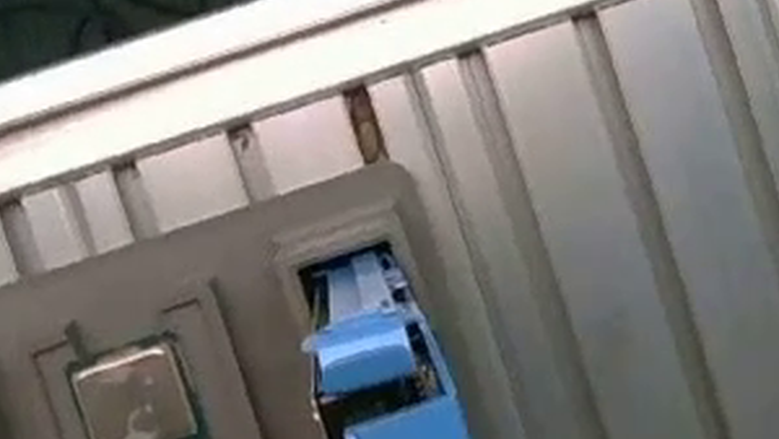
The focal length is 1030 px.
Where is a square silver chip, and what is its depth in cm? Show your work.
Location: (138, 398)
Edge pixels: (85, 422), (188, 387)
Apparent span = √((188 - 85)² + (422 - 387)²) = 109 px
Real span ≈ 3.4 cm
Depth = focal length × real span / apparent span = 1030 × 3.4 / 109 = 32.1 cm
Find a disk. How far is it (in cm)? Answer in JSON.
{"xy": [370, 357], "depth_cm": 17.5}
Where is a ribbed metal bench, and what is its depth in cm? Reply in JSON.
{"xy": [777, 131], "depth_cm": 34.3}
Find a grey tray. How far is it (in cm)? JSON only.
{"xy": [196, 271], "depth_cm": 33.0}
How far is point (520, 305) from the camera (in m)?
0.34
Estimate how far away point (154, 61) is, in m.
0.34
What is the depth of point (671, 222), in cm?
34.2
